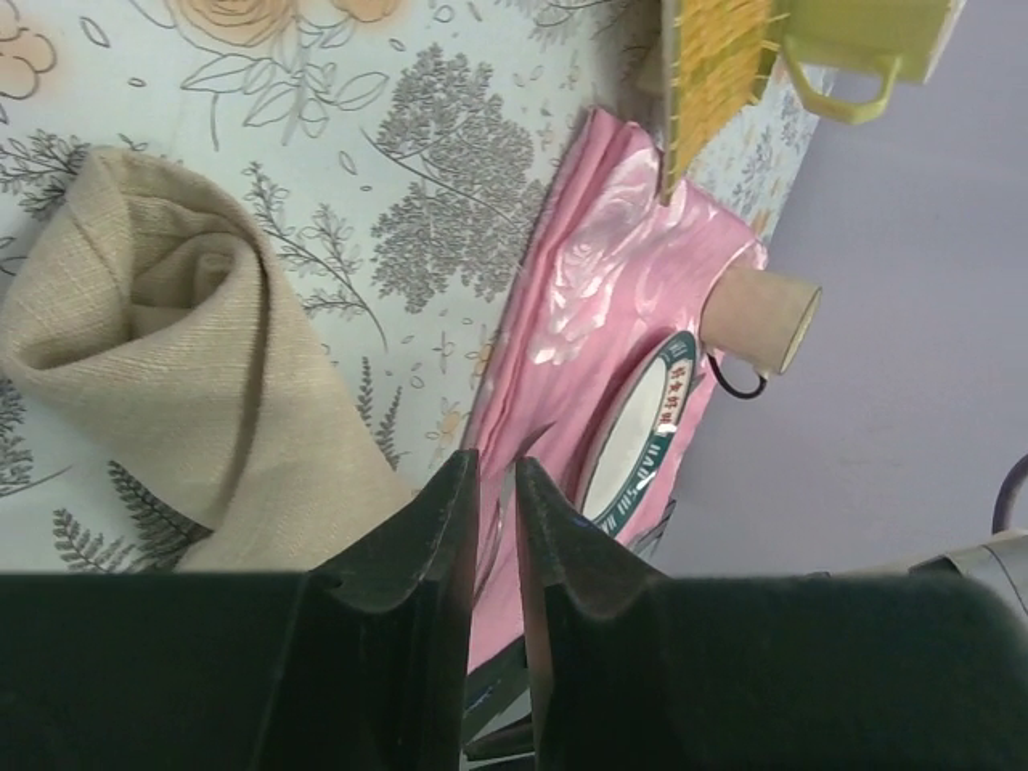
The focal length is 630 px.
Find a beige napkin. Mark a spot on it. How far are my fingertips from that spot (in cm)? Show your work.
Where the fingertips would meet: at (495, 467), depth: about 14.9 cm
Beige napkin: at (190, 320), depth: about 12.7 cm
Forward = object depth - fingertip depth = 12.7 - 14.9 = -2.2 cm
Right of the fingertips: about -6.2 cm
Down from the fingertips: about -3.2 cm
Distance = sqrt(forward^2 + right^2 + down^2) = sqrt((-2.2)^2 + (-6.2)^2 + (-3.2)^2) = 7.3 cm
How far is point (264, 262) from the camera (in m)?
0.14
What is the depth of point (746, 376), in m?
0.70
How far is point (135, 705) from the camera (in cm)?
3.0
